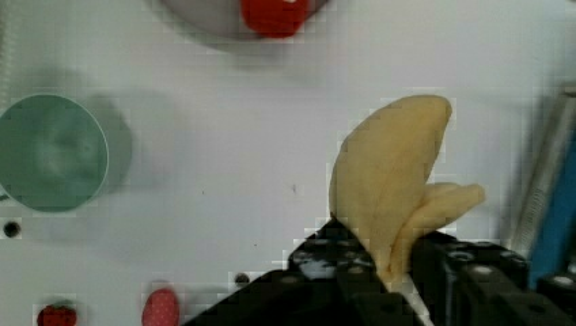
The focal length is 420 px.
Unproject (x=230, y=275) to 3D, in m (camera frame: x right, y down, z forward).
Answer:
(-0.071, 0.129, 0.459)

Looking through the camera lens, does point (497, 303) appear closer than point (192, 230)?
Yes

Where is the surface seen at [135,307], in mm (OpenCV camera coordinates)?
(-176, 166, 461)

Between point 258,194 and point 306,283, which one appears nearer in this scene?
point 306,283

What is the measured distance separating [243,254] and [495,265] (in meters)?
0.366

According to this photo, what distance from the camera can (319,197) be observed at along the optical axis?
46.1 cm

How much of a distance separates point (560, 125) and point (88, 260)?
1.763 ft

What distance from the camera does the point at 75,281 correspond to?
462mm

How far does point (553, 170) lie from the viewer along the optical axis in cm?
45.3

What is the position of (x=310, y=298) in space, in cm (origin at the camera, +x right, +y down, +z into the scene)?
(0.4, 3.6, 10.7)

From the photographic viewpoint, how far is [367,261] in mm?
123

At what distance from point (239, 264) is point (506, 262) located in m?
0.369

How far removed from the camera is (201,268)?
1.507 ft

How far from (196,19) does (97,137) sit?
166mm

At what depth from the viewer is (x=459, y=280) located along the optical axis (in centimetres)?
12.1

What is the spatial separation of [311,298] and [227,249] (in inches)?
14.44

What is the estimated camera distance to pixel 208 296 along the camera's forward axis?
0.460m

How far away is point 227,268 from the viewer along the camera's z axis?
459mm

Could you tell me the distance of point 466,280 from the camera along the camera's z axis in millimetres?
118

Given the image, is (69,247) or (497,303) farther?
(69,247)

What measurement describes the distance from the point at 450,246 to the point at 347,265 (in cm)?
4.0
